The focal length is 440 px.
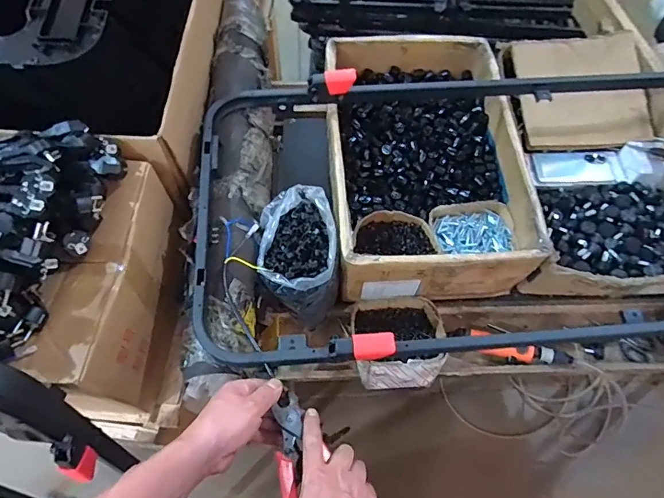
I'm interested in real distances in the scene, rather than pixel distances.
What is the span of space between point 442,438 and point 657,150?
997mm

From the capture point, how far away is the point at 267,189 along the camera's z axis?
798mm

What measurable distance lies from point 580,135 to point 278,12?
5.283 ft

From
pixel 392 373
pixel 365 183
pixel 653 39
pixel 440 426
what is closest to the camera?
pixel 392 373

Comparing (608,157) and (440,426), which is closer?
(608,157)

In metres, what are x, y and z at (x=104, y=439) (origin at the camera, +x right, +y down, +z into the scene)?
(-0.317, 0.265, 0.619)

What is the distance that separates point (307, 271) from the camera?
27.97 inches

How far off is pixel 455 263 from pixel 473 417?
0.91m

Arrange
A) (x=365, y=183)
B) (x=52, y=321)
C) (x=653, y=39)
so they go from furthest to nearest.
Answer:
1. (x=653, y=39)
2. (x=365, y=183)
3. (x=52, y=321)

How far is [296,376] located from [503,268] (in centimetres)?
41.0

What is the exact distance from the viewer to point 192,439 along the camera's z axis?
47.5 cm

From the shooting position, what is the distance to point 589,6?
1.08 meters

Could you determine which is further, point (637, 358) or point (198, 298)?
point (637, 358)

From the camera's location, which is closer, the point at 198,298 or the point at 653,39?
the point at 198,298

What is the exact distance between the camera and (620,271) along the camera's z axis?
30.56 inches

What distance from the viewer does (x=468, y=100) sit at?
3.166 ft

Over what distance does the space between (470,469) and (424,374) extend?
33.01 inches

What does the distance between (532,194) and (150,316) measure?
2.216 feet

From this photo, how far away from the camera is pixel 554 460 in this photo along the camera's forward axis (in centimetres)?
137.4

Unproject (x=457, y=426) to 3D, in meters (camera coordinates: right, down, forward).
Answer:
(0.402, 0.567, 1.420)

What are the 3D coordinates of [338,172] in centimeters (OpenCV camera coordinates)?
(1.1, -13.5, 78.2)

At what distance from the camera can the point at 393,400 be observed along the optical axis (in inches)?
55.55

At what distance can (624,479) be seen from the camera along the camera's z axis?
1.52 meters
